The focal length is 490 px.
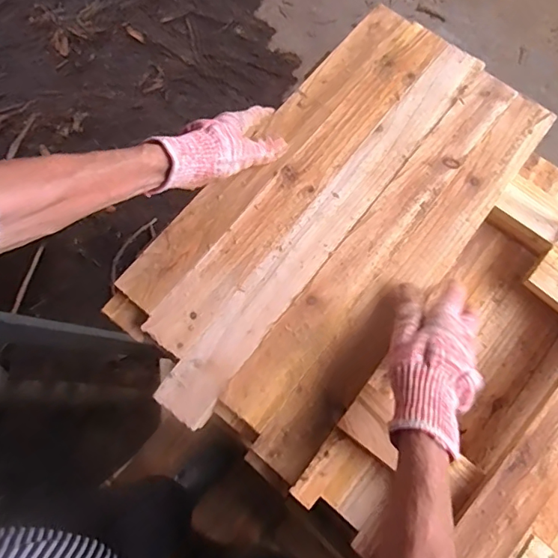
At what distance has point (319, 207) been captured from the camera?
519mm

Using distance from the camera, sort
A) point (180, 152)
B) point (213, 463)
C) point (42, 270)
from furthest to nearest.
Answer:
point (42, 270) > point (213, 463) > point (180, 152)

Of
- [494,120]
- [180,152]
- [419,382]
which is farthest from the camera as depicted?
[494,120]

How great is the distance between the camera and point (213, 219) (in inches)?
20.39

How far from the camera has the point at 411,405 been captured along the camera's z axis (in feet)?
1.298

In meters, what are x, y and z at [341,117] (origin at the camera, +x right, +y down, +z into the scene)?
(0.072, -0.186, 0.545)

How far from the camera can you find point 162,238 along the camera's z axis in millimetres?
516

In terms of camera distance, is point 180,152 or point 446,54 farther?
point 446,54

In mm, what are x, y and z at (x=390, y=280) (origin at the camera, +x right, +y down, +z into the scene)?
(114, 1, 492)

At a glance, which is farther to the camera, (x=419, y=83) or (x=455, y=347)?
(x=419, y=83)

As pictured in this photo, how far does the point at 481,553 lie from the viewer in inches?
17.68

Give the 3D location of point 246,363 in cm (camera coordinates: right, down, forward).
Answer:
(-3.0, 8.0, 48.1)

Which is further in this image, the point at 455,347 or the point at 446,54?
the point at 446,54

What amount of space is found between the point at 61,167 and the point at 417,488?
14.24 inches

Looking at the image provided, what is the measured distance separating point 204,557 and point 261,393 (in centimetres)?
95.2

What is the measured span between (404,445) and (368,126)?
1.118ft

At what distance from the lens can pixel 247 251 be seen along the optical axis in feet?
1.672

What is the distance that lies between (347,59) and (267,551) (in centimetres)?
111.7

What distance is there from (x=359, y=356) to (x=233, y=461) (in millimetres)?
827

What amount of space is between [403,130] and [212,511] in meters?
1.021

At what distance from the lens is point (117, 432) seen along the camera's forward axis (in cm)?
223.3

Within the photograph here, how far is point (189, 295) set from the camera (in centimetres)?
50.1

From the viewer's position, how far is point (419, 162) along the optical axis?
0.525 meters
